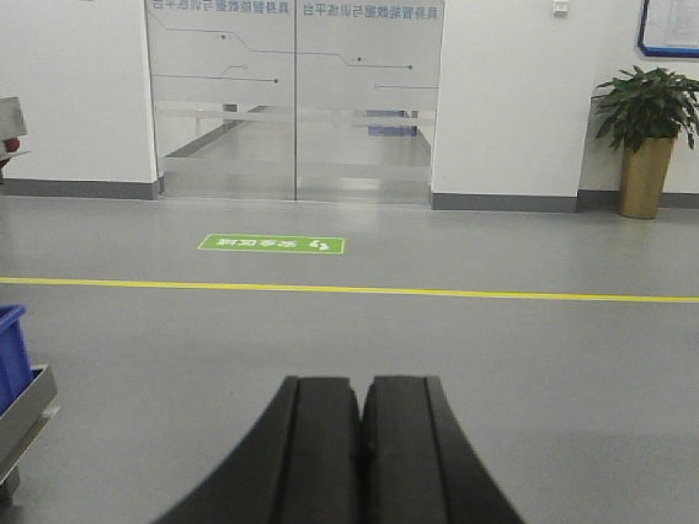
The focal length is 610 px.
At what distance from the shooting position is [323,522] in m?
0.088

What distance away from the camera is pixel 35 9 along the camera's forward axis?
3586mm

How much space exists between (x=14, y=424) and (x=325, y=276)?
1730 millimetres

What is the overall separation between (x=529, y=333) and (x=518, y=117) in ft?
6.431

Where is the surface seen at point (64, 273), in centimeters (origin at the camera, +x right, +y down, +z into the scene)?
(-125.2, 5.1, 268.2)

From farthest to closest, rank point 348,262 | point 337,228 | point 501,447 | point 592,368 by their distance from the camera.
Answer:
point 337,228 > point 348,262 > point 592,368 > point 501,447

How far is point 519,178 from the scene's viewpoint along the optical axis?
152.80 inches

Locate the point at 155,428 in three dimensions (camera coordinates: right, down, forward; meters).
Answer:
(-0.519, 0.447, 1.646)

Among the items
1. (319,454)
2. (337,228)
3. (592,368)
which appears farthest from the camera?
(337,228)

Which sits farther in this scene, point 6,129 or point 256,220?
point 256,220

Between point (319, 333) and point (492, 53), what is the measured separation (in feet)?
7.618

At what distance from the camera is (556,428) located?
1690mm

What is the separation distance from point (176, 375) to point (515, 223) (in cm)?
240.6

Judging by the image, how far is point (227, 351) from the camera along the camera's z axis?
6.743ft

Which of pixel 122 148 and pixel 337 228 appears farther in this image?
pixel 122 148

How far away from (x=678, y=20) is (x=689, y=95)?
1.552 feet

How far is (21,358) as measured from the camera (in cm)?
114.3

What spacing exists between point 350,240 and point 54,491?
205.7 centimetres

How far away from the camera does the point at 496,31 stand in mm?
3597

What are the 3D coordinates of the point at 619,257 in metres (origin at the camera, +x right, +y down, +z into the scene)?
(1.379, -0.023, 3.090)

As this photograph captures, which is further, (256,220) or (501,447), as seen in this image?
(256,220)

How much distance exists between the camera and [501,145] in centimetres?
381.7

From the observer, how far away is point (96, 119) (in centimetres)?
379.0
